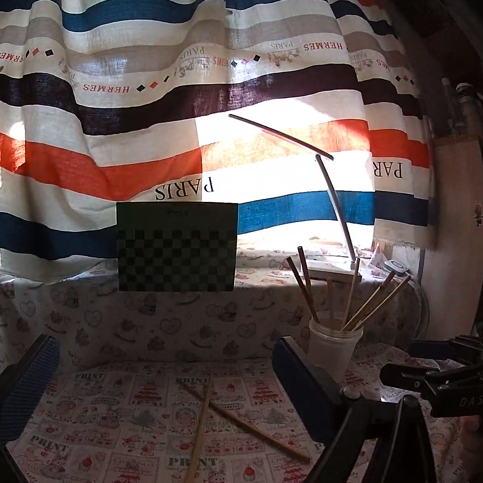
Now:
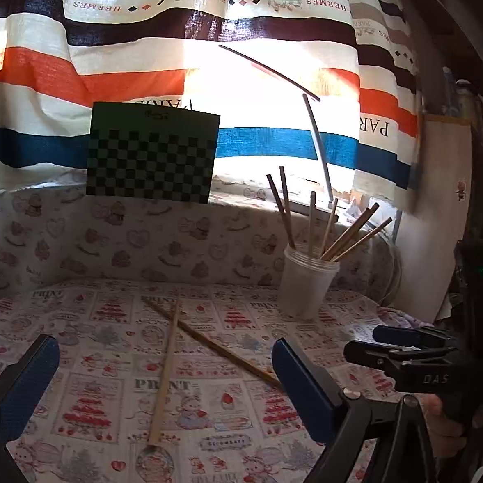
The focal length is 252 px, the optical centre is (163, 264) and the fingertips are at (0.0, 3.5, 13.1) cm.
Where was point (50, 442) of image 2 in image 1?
out of view
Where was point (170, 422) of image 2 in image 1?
out of view
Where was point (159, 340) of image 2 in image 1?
[192, 421]
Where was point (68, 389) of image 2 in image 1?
[111, 466]
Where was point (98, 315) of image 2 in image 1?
[136, 399]
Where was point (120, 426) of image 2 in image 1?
out of view
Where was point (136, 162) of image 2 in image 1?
[163, 259]
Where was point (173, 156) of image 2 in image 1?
[196, 251]
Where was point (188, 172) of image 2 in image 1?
[212, 264]
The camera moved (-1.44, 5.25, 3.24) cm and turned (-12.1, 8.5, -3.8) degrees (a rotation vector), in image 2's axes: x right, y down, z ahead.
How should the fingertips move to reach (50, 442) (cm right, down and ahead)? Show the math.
Same point in image 1: out of view, so can't triangulate
Estimated depth ≈ 14.5 cm
Right of the camera ≈ -8.8 cm
Down from the camera ≈ 13.8 cm
Offset = (right, down, depth) − fingertips = (-8.8, 13.8, 14.5) − (0.0, 3.5, 13.1) = (-8.8, 10.3, 1.4) cm
Is that point where the fingertips would close? no
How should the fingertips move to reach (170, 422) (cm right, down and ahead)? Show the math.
Same point in image 1: out of view, so can't triangulate
Estimated depth ≈ 18.3 cm
Right of the camera ≈ 0.6 cm
Down from the camera ≈ 13.3 cm
Offset = (right, down, depth) − fingertips = (0.6, 13.3, 18.3) − (0.0, 3.5, 13.1) = (0.6, 9.8, 5.2) cm
Is that point where the fingertips would close? no
